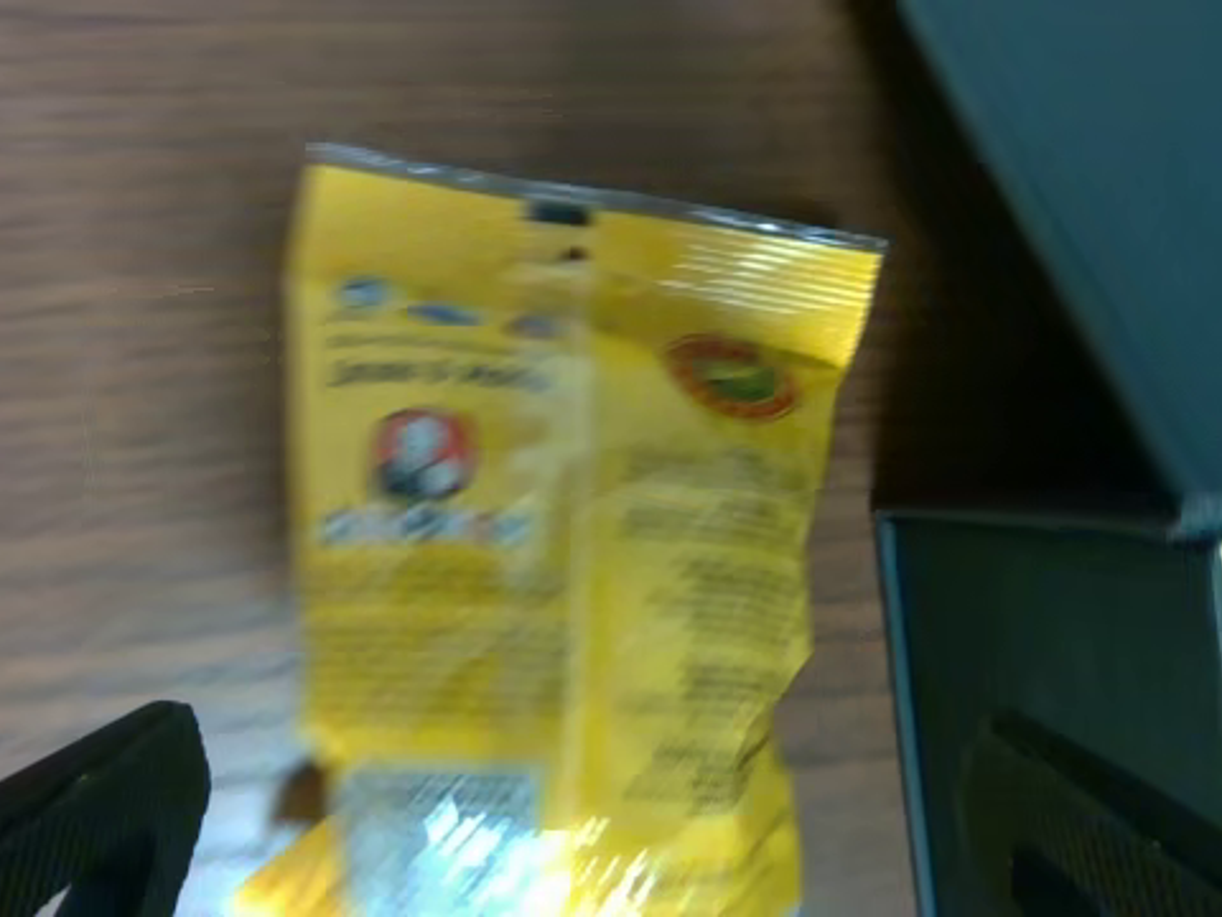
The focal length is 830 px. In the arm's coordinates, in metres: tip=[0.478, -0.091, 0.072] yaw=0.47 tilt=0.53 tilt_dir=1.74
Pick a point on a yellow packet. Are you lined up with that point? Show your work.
Yellow packet: pixel (574, 345)
Where the gripper would land: (538, 690)
Gap right in the image ≈ 0.009 m
Gap up in the image ≈ 0.057 m
Image right, in the arm's axes = (cos(yaw), sin(yaw)) = (cos(0.47), sin(0.47)) = (0.892, 0.453)
Image up, in the arm's axes = (-sin(yaw), cos(yaw)) = (-0.453, 0.892)
Move = gap right * image right + gap up * image up = 0.009 * (0.892, 0.453) + 0.057 * (-0.453, 0.892) = (-0.018, 0.055) m
Goal = tip + move = (0.478, -0.091) + (-0.018, 0.055) = (0.460, -0.036) m
Distance to move = sqrt((-0.018)^2 + 0.055^2) = 0.058 m
Lined up (within 0.02 m)? 0.058 >= 0.02, so no
